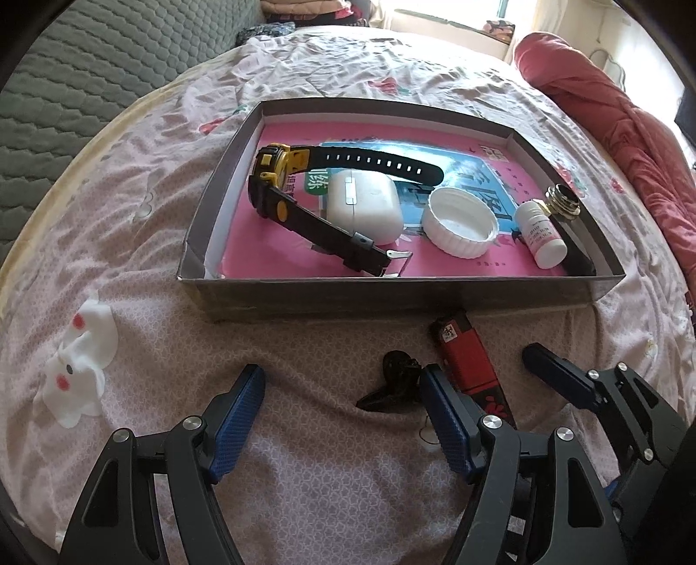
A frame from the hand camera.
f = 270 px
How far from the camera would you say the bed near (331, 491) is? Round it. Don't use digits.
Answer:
Ten centimetres.
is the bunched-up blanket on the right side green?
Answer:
No, it's a pinkish red.
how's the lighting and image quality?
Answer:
Daylight from the window blows out the far end, but the box and its contents are reasonably clear.
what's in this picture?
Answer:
A wrist-camera style view of black gripper jaws over a patterned bedsheet, with a shallow grey-edged box holding a watch, a white case, a white cap and a small bottle, and a red and black item lying outside it.
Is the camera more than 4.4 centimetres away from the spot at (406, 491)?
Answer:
Yes.
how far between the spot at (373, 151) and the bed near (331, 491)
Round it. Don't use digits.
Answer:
Twenty-one centimetres.
